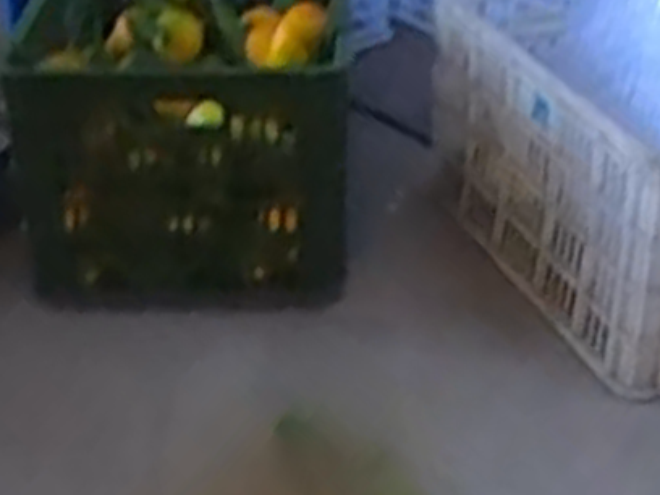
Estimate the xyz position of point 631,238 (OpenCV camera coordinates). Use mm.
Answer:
(270, -8, 1174)

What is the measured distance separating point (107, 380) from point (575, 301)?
18.26 inches

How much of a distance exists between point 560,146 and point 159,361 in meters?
0.439

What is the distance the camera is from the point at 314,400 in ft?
4.019

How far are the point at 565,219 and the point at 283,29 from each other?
1.116 feet

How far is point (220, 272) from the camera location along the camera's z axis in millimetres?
1329

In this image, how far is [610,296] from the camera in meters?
1.234

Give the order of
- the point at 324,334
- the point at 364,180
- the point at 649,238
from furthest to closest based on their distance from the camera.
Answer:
the point at 364,180
the point at 324,334
the point at 649,238

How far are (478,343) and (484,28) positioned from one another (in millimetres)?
332

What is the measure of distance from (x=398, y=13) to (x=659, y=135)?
2.619ft

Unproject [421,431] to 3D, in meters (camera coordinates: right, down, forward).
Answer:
(0.084, 0.170, 1.205)

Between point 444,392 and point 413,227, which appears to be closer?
point 444,392

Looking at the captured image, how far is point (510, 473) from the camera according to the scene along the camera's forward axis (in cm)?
116.8

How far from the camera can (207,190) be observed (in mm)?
1296

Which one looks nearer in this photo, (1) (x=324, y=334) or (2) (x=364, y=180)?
(1) (x=324, y=334)

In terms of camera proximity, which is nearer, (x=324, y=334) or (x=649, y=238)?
(x=649, y=238)

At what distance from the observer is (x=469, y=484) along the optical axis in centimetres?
115.9

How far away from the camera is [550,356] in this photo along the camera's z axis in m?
1.265

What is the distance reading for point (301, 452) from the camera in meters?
1.166

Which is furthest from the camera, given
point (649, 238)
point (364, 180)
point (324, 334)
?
point (364, 180)

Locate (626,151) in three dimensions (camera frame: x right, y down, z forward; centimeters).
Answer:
(25.8, -8.4, 114.3)

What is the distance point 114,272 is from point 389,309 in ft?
0.926

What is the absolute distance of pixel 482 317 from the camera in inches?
51.41
